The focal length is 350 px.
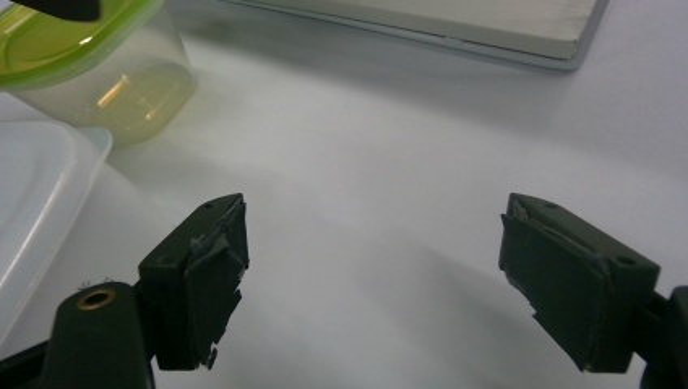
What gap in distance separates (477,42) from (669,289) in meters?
0.13

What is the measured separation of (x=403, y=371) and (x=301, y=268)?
0.179 feet

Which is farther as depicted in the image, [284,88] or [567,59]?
[284,88]

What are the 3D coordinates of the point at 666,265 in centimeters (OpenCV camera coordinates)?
(10.7, 2.4, 11.6)

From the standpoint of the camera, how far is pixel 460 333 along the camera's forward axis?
11.9 cm

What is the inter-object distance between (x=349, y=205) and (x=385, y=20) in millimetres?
114

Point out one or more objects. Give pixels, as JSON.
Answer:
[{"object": "clear lidded box", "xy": [33, 201]}]

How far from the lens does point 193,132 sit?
20.2cm

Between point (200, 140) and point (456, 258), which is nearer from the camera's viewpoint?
point (456, 258)

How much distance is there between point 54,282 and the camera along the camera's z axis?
0.330 ft

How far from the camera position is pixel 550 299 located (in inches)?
2.82

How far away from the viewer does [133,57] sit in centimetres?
17.4

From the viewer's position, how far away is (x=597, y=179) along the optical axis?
13.6 cm

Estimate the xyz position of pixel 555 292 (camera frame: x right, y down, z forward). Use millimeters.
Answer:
(42, 20, 70)

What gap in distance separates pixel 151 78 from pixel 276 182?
9.3 cm

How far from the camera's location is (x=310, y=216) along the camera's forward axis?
0.512 feet

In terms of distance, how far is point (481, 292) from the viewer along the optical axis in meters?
0.12
